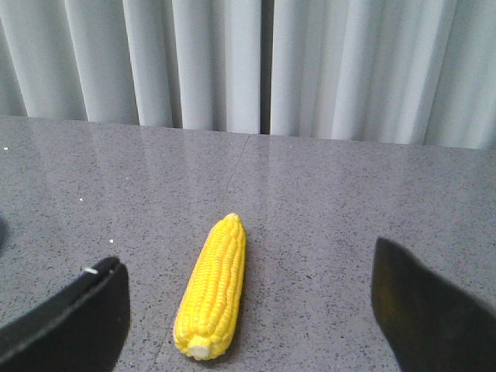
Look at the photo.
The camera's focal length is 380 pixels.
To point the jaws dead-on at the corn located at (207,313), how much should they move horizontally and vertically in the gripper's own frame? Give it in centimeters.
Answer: 3.4 centimeters left; 13.7 centimeters down.
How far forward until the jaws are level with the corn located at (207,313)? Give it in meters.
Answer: Around 0.149 meters.
